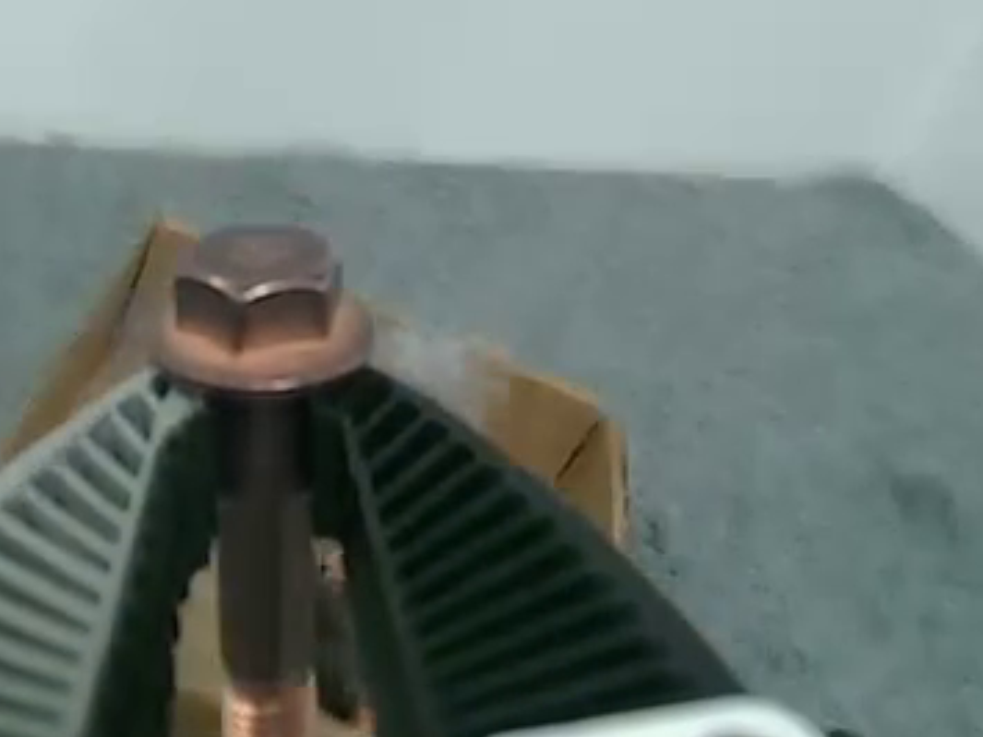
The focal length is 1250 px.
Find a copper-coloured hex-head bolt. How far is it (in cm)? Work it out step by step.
Location: (261, 322)
Opposite edges: (167, 310), (364, 310)
Size in the image = 364 - 167 = 197 px
Actual size ≈ 1.9 cm
Depth = focal length × actual size / size in the image = 1250 × 1.9 / 197 = 12.1 cm
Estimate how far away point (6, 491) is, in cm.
10.1
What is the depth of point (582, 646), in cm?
8.5
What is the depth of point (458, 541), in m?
0.097
